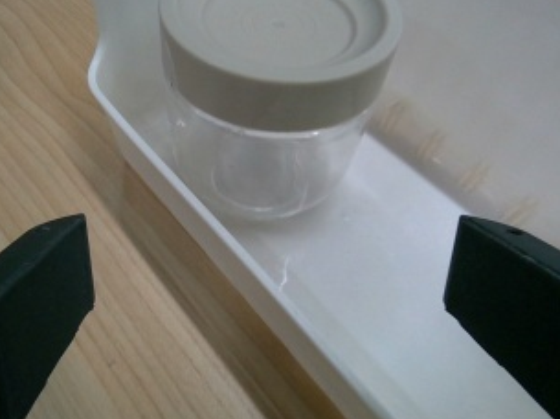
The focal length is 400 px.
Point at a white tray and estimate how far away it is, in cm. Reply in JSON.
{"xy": [494, 140], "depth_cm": 17.8}
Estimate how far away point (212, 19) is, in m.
0.13
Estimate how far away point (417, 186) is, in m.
0.20
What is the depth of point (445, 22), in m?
0.17
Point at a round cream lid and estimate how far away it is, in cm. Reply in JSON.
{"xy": [278, 54], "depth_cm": 12.1}
